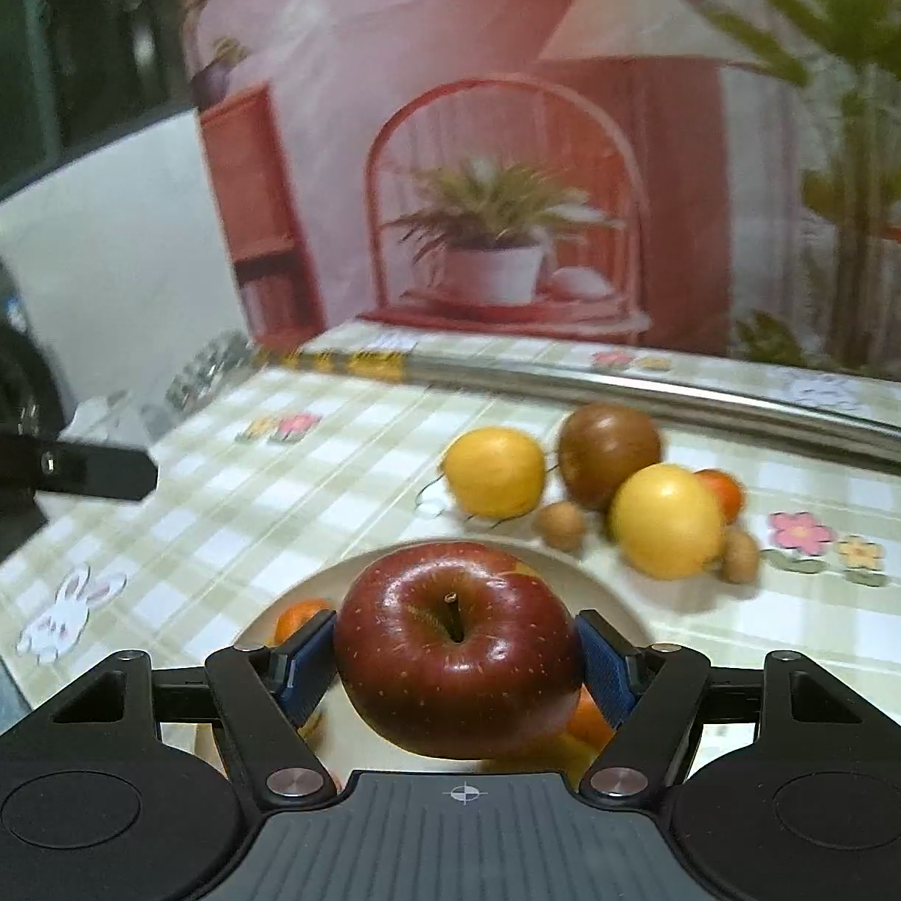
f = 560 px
To help a person at the camera spot the brown fruit at (604, 444), should I tell them it's left or right of the red apple?
Options: left | right
right
From the camera's viewpoint, would 'go left of the red apple' be a good hint for finding the brown fruit at (604, 444)?
Options: yes | no
no
Plotting raw top-origin pixel (x, y) centers on a standard y-up chart, which point sits nearer the chart's bottom, the red apple or the brown fruit at (604, 444)?
Options: the brown fruit | the red apple
the brown fruit
